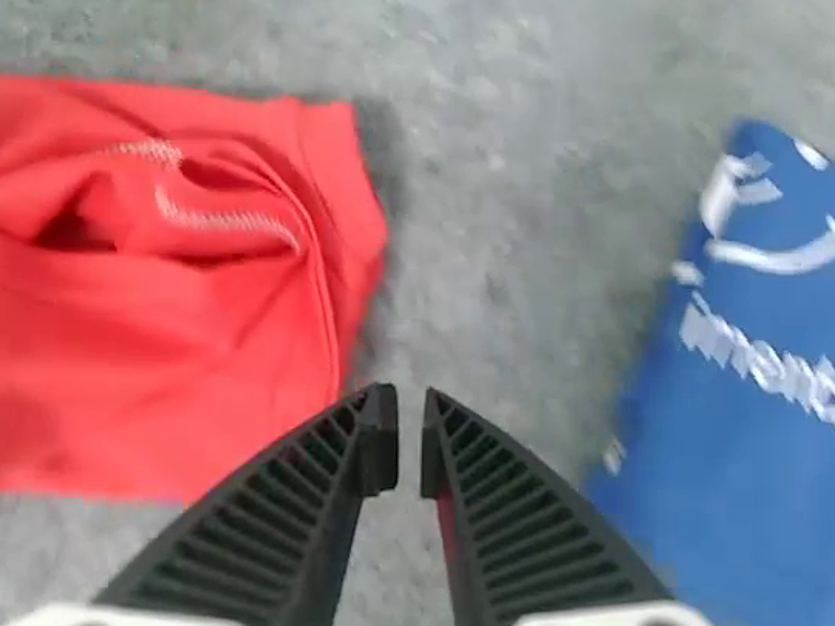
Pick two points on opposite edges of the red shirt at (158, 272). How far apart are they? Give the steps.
Real size ≈ 13.4 cm
Edges: (154, 498), (162, 87)
Size in the image = √((162 - 154)² + (498 - 87)²) = 411 px
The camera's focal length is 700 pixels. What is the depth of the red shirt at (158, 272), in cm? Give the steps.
Distance from the camera = focal length · real size / size in the image = 700 · 13.4 / 411 = 22.8 cm
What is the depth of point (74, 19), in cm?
24.7
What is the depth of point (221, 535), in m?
0.090
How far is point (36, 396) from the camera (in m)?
0.203
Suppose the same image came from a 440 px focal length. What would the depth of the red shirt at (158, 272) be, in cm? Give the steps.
Distance from the camera = focal length · real size / size in the image = 440 · 13.4 / 411 = 14.3 cm
